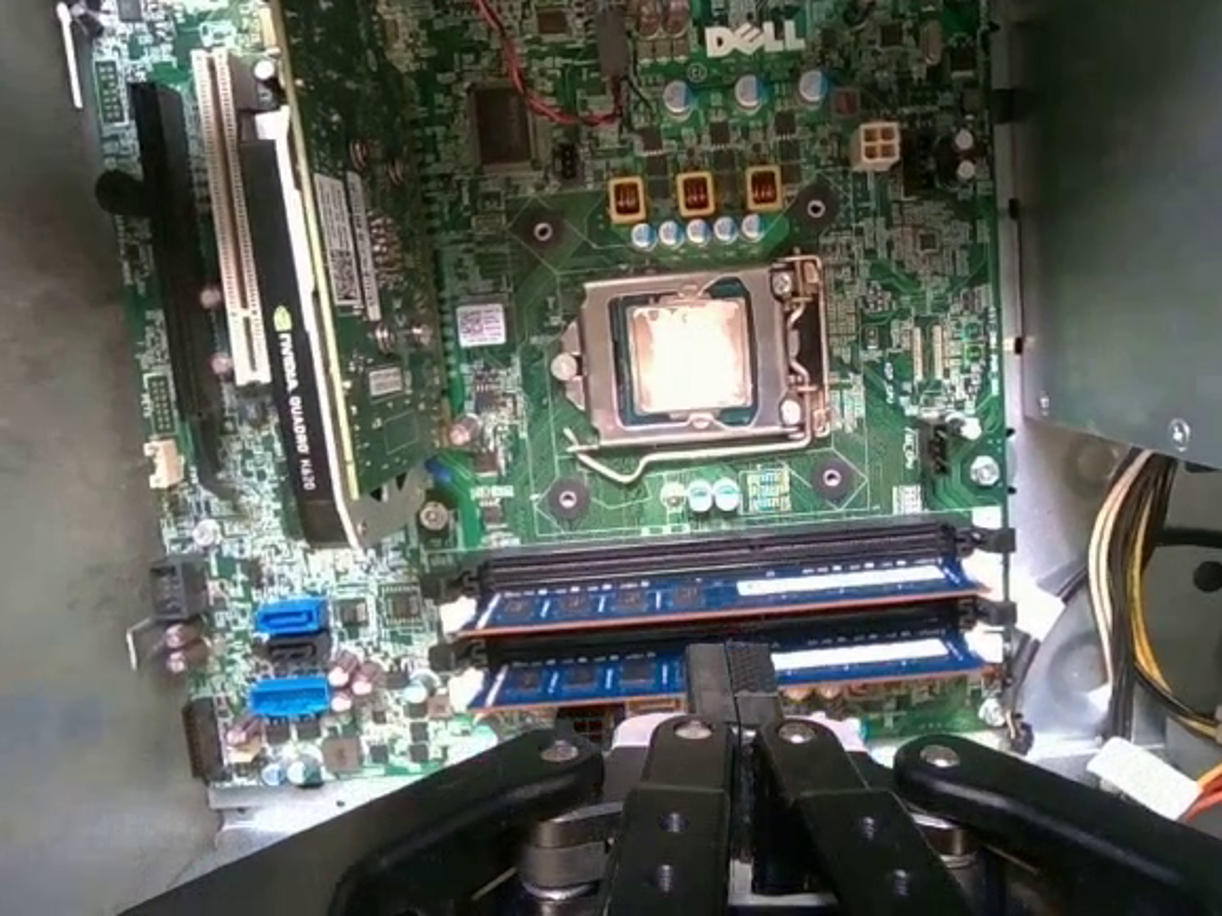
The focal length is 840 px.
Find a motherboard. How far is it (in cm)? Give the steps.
Position in the image: (560, 256)
Endpoints: (136, 355), (997, 291)
Span in pixels = sqrt((997 - 136)^2 + (355 - 291)^2) = 863 px
Actual span: about 24.3 cm
Distance from the camera = focal length * actual span / span in pixels = 840 * 24.3 / 863 = 23.7 cm
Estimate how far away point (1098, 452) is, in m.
0.246
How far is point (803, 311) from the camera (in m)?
0.230
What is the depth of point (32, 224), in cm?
20.7
